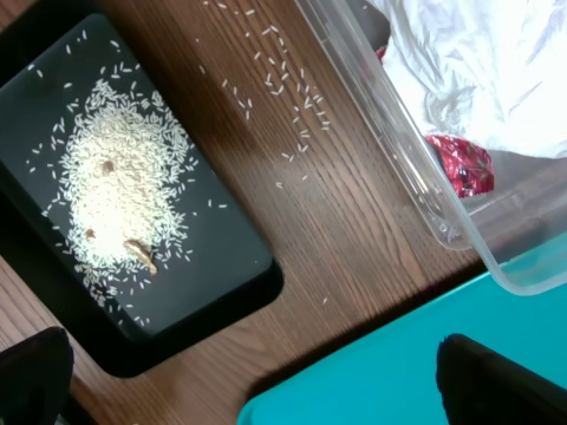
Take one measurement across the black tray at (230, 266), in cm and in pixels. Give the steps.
Real size ≈ 18.3 cm
Opposite edges: (15, 271), (183, 127)
Apparent size = √((183 - 15)² + (271 - 127)²) = 221 px
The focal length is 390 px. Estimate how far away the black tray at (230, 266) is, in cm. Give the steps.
Distance = focal length × real size / apparent size = 390 × 18.3 / 221 = 32.3 cm
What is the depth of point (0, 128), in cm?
31.5
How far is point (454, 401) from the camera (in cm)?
8.8
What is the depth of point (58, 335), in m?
0.090
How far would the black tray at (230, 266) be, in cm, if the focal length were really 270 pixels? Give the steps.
Distance = focal length × real size / apparent size = 270 × 18.3 / 221 = 22.4 cm
